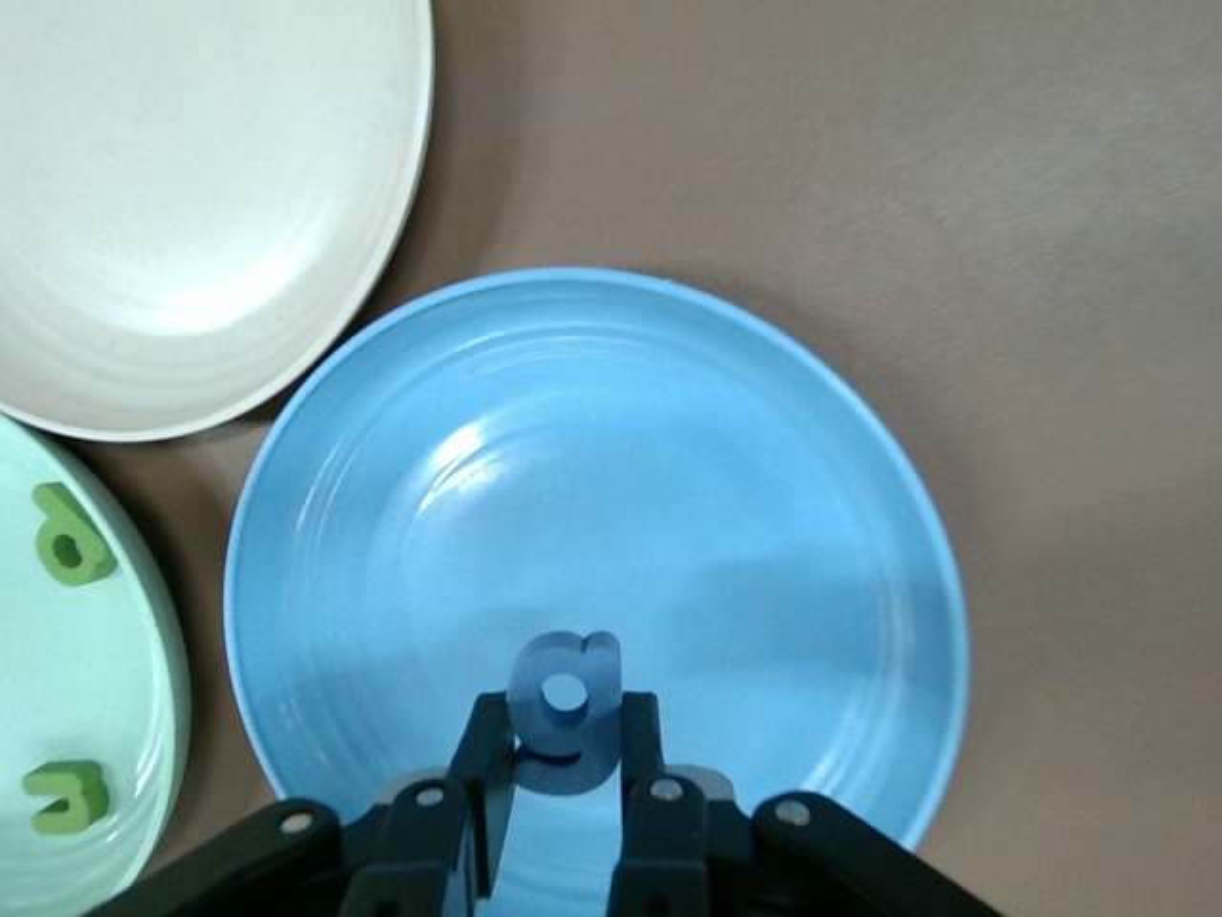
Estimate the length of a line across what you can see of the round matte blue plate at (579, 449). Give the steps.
Physical span: about 19.1 cm
Opposite edges: (234, 533), (953, 567)
Span in the image = sqrt((953 - 234)^2 + (567 - 533)^2) = 720 px
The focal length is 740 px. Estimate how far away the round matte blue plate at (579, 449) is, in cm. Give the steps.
Depth = focal length * physical span / span in the image = 740 * 19.1 / 720 = 19.6 cm
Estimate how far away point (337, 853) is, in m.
0.11
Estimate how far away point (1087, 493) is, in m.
0.19
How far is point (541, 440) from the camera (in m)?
0.21
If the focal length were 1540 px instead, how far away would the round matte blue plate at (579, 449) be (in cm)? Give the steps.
Depth = focal length * physical span / span in the image = 1540 * 19.1 / 720 = 40.9 cm
